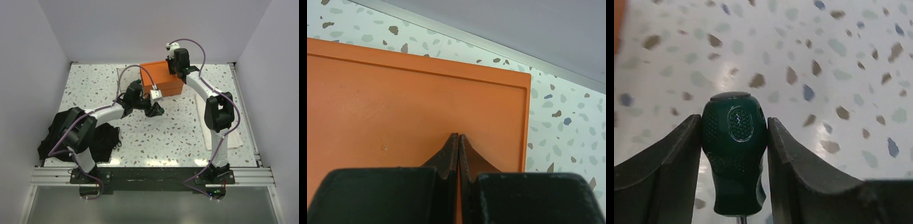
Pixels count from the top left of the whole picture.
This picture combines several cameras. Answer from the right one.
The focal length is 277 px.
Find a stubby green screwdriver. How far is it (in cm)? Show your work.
Position in the image: (734, 153)
Endpoints: (734, 92), (734, 216)
Size in the image = 216 - 92 = 124 px
Physical size: about 6.0 cm
Distance = focal length * physical size / size in the image = 277 * 6.0 / 124 = 13.4 cm
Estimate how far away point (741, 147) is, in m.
0.127
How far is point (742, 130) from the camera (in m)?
0.129
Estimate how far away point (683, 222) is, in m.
0.099
